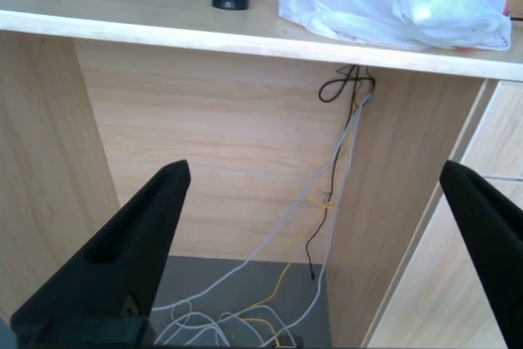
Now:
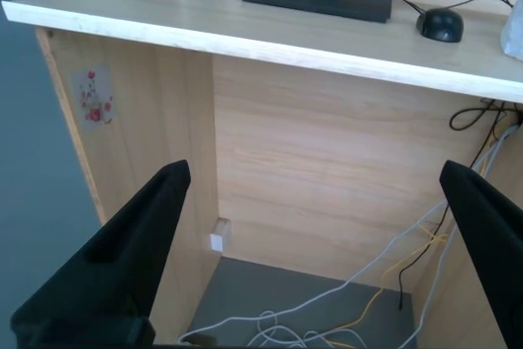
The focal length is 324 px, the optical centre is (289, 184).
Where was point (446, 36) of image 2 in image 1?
[230, 4]
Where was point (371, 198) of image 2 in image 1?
[266, 176]
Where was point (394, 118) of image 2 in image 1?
[268, 96]
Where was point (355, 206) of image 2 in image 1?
[252, 186]
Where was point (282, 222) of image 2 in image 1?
[187, 210]
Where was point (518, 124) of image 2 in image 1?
[372, 91]
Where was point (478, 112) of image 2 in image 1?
[341, 83]
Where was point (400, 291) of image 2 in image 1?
[309, 263]
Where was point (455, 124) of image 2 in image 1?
[324, 96]
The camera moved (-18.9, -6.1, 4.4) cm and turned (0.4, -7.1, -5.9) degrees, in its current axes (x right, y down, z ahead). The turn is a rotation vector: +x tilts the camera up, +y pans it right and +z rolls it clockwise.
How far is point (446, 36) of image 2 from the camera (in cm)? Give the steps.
Match in image 1: (230, 4)
Lens distortion: small
Corrected for the turn = (230, 4) rotated by (-0.4, 7.1, 5.9) degrees = (289, 6)
Disparity in x = 289 - 446 = -157 px
Pixels from centre = 289 - 289 = 0 px
Depth = (focal length · move right - pixels from centre · move ahead) / disparity = (324 · (-18.9) - 0 · 4.4) / (-157) = (-6123.6 - 0) / (-157) = -6123.6 / (-157) = 39.0 cm
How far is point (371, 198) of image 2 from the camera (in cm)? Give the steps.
Match in image 1: (266, 176)
Lens distortion: small
Corrected for the turn = (266, 176) rotated by (-0.4, 7.1, 5.9) degrees = (307, 178)
Disparity in x = 307 - 371 = -64 px
Pixels from centre = 307 - 289 = 18 px
Depth = (focal length · move right - pixels from centre · move ahead) / disparity = (324 · (-18.9) - 18 · 4.4) / (-64) = (-6123.6 - 79.2) / (-64) = -6202.8 / (-64) = 96.9 cm
